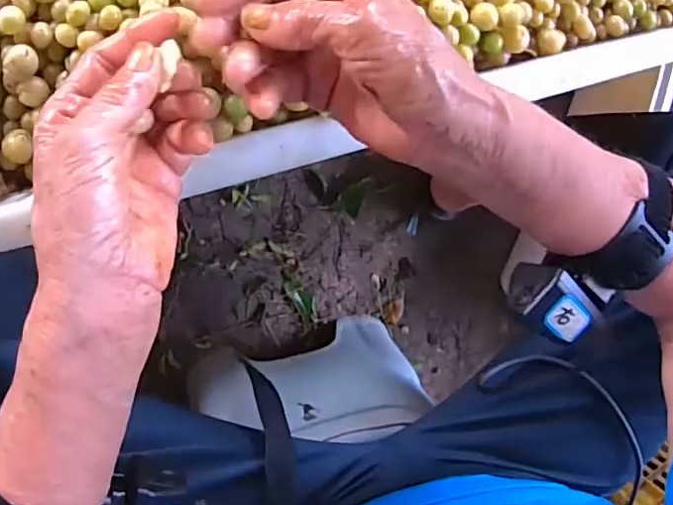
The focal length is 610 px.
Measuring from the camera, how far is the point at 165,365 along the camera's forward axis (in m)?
0.717

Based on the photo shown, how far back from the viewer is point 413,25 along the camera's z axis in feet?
0.744

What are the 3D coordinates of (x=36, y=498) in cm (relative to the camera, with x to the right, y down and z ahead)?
(-12.2, 11.0, 22.3)

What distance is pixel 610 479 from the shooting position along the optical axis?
41.7cm

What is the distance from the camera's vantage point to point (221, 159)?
1.086 ft

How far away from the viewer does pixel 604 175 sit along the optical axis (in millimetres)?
264

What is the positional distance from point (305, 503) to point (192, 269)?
376 millimetres

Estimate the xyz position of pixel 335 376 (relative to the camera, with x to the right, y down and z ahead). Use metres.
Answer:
(0.001, 0.125, 0.609)

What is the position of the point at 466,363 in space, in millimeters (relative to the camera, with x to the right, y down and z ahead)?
(181, 153, 819)

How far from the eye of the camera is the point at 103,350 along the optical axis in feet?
0.741

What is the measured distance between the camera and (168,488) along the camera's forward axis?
288 millimetres

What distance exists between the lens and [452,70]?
234 millimetres

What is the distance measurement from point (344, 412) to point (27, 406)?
361 mm

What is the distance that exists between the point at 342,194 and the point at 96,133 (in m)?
0.519

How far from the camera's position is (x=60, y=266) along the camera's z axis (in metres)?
0.208
